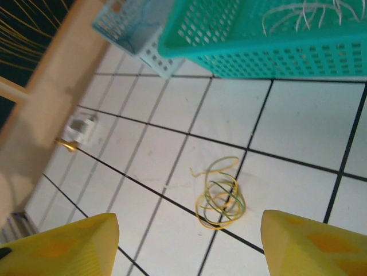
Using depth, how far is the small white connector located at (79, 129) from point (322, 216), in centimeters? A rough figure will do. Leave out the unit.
48
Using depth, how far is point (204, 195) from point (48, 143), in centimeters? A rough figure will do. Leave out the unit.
55
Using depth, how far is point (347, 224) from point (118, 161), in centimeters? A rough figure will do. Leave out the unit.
35
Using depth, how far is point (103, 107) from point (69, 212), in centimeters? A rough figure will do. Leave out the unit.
24
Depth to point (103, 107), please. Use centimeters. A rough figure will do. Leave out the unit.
53
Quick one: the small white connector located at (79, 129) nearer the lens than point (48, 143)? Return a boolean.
true
